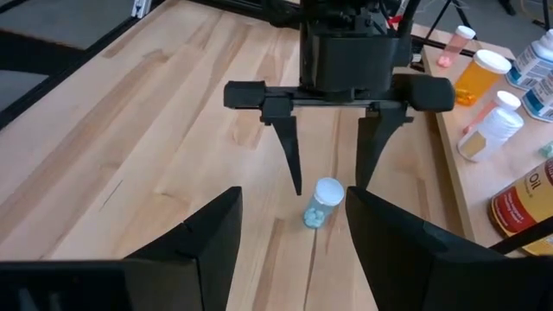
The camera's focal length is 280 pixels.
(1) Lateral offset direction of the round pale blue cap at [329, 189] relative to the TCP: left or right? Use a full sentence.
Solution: In the photo, the round pale blue cap at [329, 189] is found to the right of the gripper.
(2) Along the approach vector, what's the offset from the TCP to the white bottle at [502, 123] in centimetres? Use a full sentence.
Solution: In the pointing direction, the distance still to close between the jaws and the white bottle at [502, 123] is 19.3 cm.
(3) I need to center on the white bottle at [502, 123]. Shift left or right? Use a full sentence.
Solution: Aligning the TCP with the white bottle at [502, 123] requires a shift to the right.
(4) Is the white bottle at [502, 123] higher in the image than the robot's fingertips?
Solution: Yep.
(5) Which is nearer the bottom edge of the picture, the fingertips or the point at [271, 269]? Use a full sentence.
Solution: The point at [271, 269] is nearer the bottom of the picture than the fingertips.
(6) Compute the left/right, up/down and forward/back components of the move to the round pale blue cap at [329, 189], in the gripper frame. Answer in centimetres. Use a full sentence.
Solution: Using the gripper's own axes, the move from the fingertips to the round pale blue cap at [329, 189] is 3.7 cm right, 6.5 cm down and 13.2 cm forward.
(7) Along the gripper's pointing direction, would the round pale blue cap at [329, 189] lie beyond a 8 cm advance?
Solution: Yep
